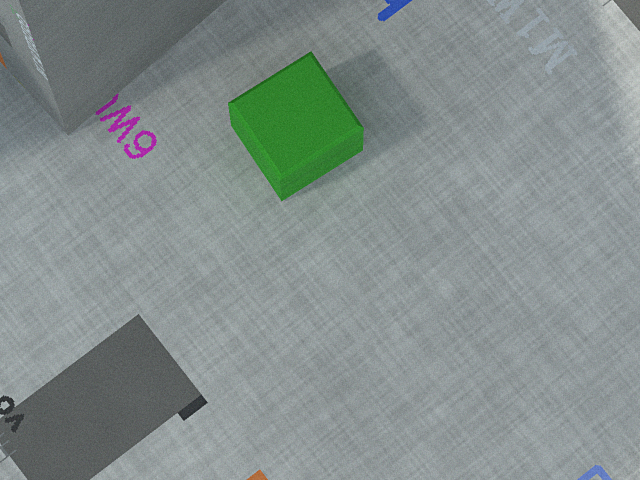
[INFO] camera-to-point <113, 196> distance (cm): 86.2
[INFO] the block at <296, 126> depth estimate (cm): 83.6
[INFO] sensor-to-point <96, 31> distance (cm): 80.3
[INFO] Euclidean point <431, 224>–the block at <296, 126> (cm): 6.0
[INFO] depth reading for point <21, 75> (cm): 85.2
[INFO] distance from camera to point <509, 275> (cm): 85.4
